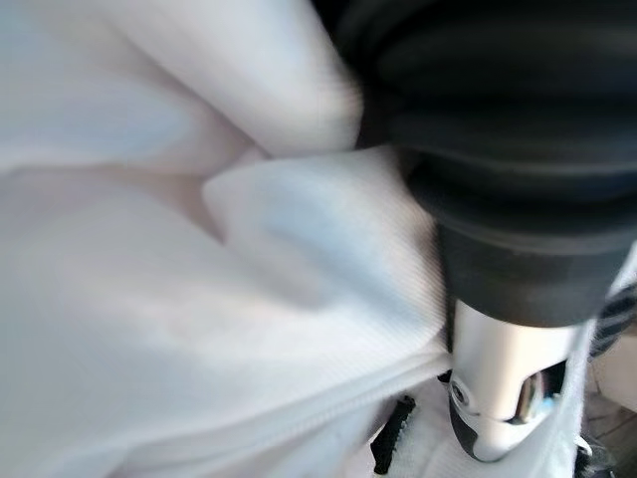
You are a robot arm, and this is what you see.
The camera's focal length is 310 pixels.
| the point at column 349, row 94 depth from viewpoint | 69 millimetres |
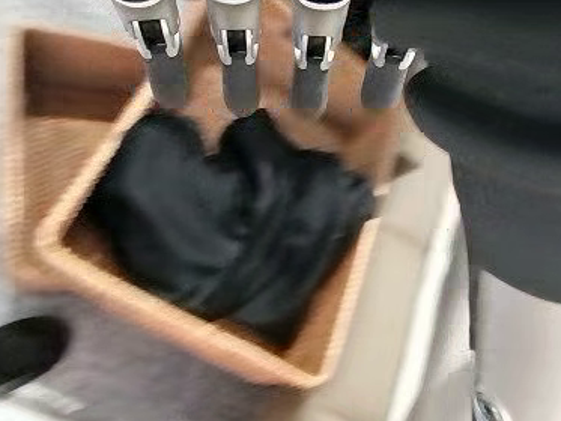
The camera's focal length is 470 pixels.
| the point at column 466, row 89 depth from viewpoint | 63 millimetres |
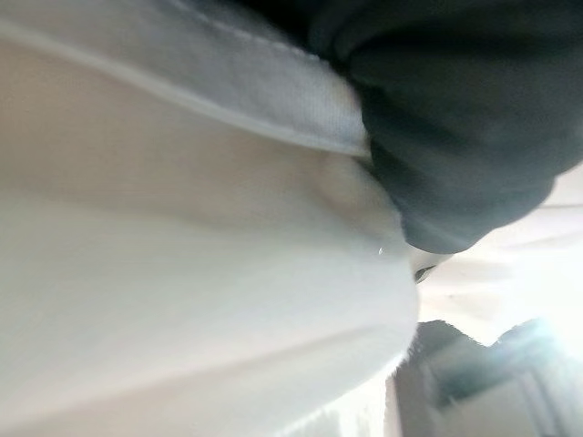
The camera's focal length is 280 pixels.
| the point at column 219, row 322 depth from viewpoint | 75 millimetres |
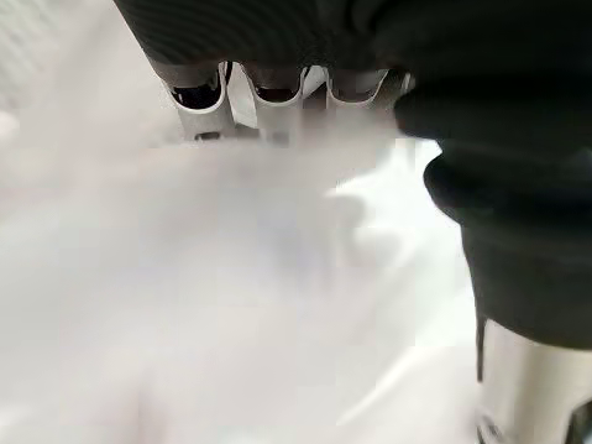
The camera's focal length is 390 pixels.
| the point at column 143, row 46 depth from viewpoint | 79 millimetres |
